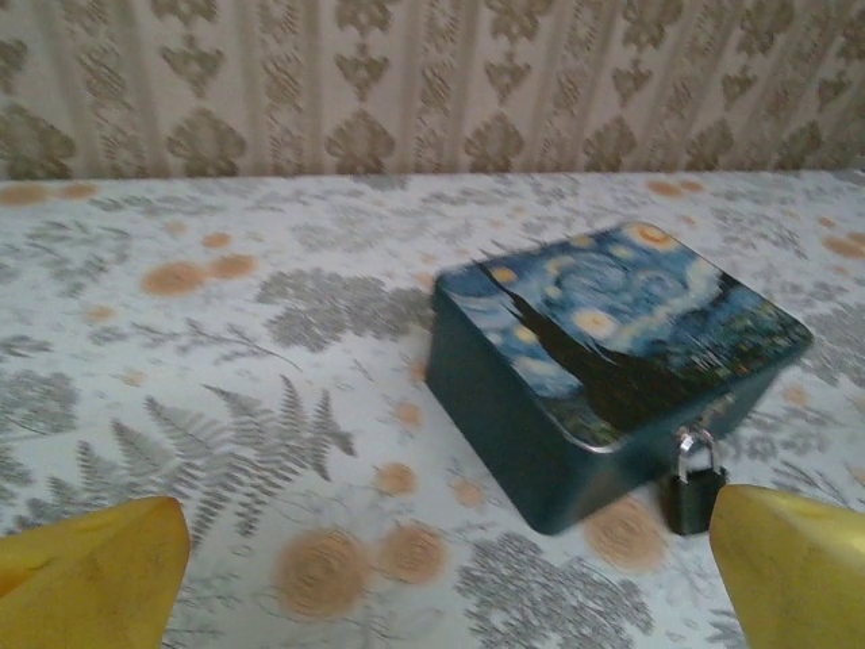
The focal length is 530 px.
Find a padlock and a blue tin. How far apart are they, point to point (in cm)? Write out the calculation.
Padlock: pixel (689, 492), depth ≈ 25.4 cm
Blue tin: pixel (587, 345), depth ≈ 25.1 cm
Gap in the image plane ≈ 8.8 cm
Depth gap = 25.4 - 25.1 = 0.3 cm
Total distance = √(gap in the image plane² + depth gap²) = √(8.8² + 0.3²) = 8.8 cm
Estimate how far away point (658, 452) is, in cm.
24.7
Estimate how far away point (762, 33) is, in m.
0.556
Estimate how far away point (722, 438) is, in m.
0.313
